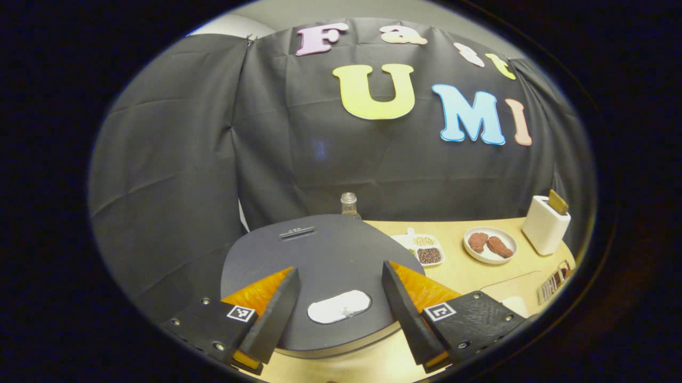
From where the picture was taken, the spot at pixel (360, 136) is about 0.63 m away.
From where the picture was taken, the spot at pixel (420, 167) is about 0.63 m away.
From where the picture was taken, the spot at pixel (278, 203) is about 0.78 m away.
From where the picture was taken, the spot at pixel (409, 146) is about 0.61 m away.
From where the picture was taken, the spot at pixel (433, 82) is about 0.50 m away.
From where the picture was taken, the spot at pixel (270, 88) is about 0.62 m away.
